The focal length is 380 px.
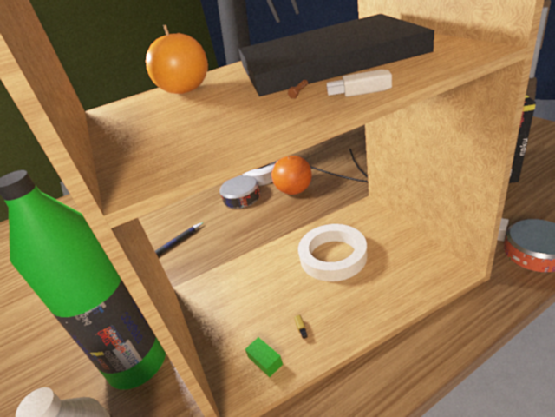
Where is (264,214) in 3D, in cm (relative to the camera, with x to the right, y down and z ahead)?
(-2.7, 1.1, 78.4)

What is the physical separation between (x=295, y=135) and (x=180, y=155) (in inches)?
3.72

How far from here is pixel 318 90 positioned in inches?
14.74

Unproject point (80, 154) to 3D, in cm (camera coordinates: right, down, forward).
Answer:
(-14.2, -3.9, 27.8)

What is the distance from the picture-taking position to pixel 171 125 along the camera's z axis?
37.3 centimetres

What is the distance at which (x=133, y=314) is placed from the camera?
0.481 metres

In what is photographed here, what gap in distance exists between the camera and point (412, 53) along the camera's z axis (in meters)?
0.398

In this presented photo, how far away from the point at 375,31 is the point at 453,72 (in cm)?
11.7

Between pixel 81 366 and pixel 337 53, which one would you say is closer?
pixel 337 53

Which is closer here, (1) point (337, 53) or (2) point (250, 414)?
(1) point (337, 53)

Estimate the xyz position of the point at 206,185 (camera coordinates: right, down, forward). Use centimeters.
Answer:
(-5.2, -1.7, 28.3)

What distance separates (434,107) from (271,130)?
0.938ft

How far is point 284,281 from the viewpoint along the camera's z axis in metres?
0.611

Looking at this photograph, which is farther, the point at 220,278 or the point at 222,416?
the point at 220,278

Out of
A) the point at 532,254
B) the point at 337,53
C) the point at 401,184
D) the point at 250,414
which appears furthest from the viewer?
the point at 401,184

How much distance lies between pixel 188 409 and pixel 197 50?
427 millimetres

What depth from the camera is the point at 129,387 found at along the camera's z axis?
51.6 centimetres

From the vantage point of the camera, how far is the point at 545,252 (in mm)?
530

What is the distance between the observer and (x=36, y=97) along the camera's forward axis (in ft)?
0.695

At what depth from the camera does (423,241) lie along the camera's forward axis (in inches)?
24.53

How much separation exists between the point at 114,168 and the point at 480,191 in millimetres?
428

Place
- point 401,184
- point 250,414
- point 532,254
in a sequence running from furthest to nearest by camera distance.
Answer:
point 401,184 → point 532,254 → point 250,414

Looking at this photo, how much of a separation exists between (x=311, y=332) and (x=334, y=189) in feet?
1.173
